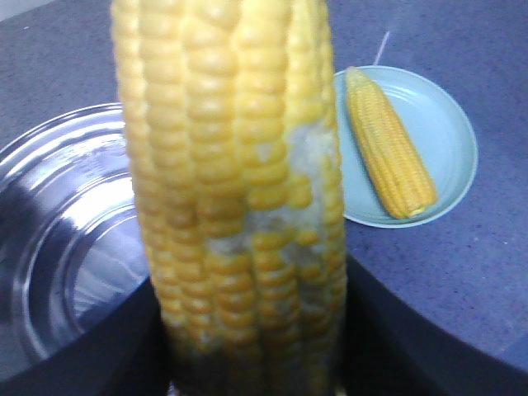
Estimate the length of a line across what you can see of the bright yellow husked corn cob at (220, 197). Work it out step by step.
True span: about 4.5 cm
Endpoints: (136, 203), (341, 189)
Span in the image = sqrt((341 - 136)^2 + (203 - 189)^2) = 205 px
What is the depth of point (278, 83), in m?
0.075
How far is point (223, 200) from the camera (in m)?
0.079
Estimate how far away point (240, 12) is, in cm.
7.1
